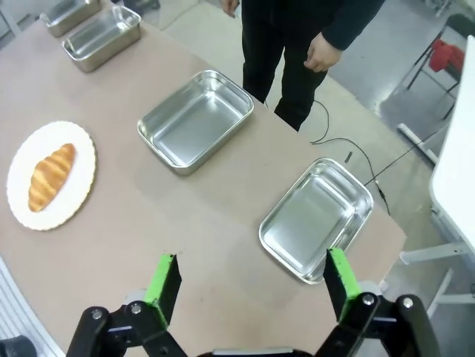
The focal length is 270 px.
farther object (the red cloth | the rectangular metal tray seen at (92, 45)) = red cloth
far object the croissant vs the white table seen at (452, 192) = white table
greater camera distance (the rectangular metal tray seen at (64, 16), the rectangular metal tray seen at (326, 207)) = rectangular metal tray seen at (64, 16)
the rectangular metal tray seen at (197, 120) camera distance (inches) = 19.4
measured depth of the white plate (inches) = 17.8
